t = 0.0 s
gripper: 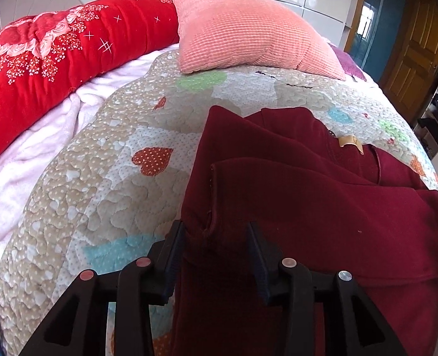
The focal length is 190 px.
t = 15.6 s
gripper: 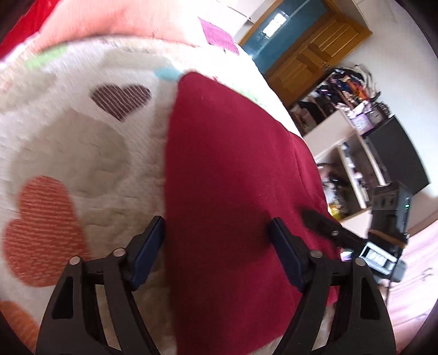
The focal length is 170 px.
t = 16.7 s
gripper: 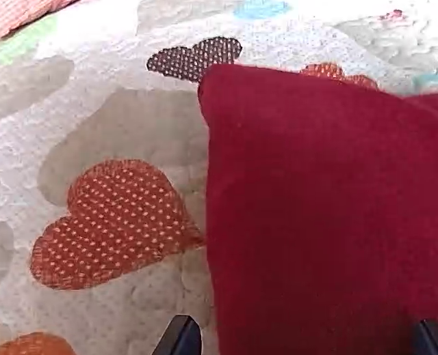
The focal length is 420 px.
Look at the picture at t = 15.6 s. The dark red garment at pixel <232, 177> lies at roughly 123 millimetres from the camera.
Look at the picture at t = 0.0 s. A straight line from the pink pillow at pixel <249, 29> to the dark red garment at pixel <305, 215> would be 332 millimetres long.
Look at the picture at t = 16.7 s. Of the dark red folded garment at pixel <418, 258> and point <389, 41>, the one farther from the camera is point <389, 41>.
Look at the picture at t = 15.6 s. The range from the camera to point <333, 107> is 1437 millimetres.
